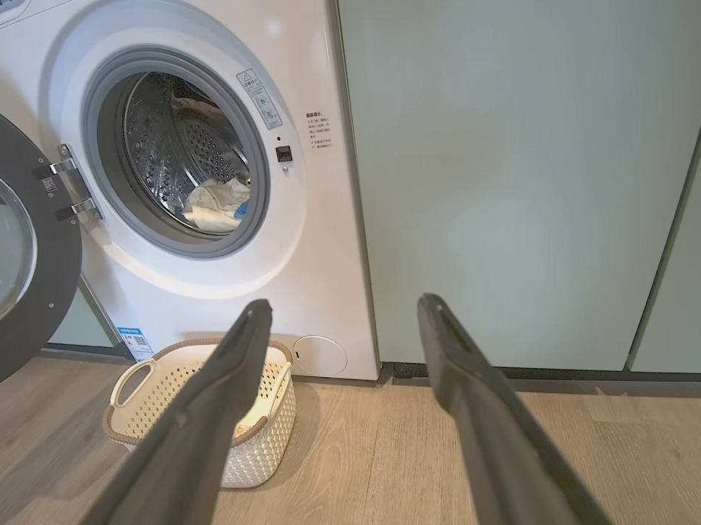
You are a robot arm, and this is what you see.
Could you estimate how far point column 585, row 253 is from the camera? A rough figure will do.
50 centimetres.
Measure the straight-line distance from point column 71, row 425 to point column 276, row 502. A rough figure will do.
55 centimetres.
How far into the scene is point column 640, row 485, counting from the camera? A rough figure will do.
51 centimetres.
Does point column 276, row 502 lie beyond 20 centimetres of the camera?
Yes.
